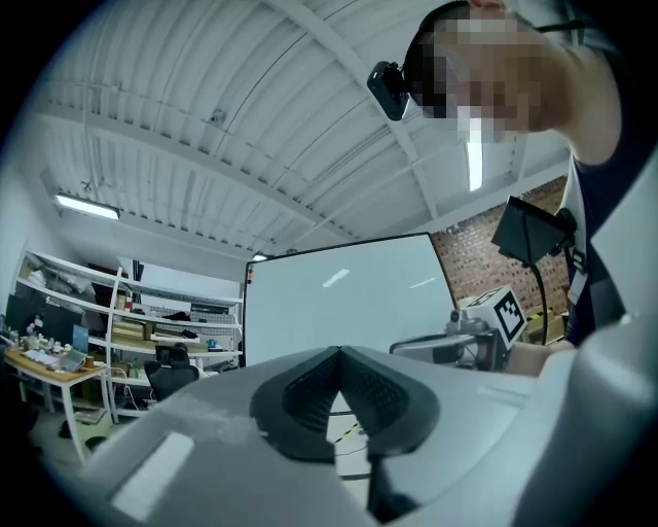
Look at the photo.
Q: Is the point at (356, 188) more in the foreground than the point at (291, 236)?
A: yep
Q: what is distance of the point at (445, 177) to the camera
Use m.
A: about 1.68 m
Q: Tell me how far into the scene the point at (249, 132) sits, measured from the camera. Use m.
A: about 1.06 m
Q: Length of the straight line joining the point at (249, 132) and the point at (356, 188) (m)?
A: about 1.37 m
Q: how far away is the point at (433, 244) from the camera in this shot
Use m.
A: about 0.81 m
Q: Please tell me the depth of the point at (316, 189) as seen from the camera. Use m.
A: about 1.84 m
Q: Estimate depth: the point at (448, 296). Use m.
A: about 0.69 m
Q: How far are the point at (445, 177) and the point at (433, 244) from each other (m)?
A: about 1.69 m
